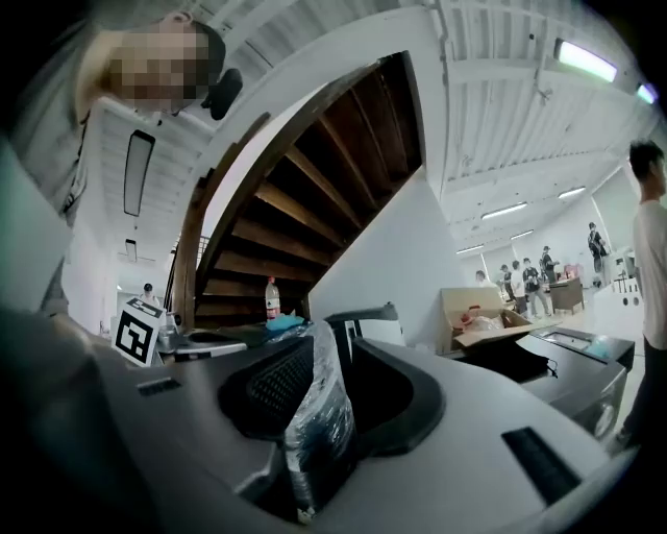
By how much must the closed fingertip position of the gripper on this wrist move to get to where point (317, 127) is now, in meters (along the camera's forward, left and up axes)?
(0.629, 0.090, 0.825)

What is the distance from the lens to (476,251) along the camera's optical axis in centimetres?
421.8

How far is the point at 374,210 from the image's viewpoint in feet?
5.377

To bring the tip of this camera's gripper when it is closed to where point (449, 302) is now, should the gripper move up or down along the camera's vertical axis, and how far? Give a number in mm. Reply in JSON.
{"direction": "down", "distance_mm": 297}

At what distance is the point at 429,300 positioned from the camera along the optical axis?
137.7 centimetres

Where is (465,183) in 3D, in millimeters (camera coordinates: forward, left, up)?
(1783, -1921, 1183)

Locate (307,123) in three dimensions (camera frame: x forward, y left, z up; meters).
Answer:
(0.643, 0.134, 0.709)

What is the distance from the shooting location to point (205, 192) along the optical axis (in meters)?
0.991

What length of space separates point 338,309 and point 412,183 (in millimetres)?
1667

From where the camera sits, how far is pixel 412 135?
1178 mm

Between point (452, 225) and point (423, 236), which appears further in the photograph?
point (452, 225)

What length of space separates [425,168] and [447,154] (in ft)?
0.916

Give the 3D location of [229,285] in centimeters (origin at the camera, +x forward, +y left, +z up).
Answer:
(115.9, 85.8, -17.8)

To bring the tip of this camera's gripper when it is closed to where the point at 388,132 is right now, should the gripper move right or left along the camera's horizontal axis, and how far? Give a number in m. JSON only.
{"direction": "right", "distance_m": 0.443}

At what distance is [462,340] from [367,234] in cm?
133.3

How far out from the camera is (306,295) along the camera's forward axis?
6.406ft

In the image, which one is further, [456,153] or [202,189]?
[456,153]

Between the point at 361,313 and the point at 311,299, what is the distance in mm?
903

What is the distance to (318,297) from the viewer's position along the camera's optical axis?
1860 millimetres

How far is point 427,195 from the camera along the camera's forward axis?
151.7 centimetres

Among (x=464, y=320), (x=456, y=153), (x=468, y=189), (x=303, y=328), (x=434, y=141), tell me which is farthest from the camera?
(x=468, y=189)

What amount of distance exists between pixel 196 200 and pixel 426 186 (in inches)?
89.31

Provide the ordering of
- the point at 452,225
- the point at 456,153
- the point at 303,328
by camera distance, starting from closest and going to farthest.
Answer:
the point at 303,328
the point at 456,153
the point at 452,225

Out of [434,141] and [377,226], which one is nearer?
[434,141]

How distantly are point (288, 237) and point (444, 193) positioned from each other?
220.3 cm

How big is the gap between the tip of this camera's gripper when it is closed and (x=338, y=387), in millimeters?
669

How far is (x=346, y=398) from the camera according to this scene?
24.30 inches
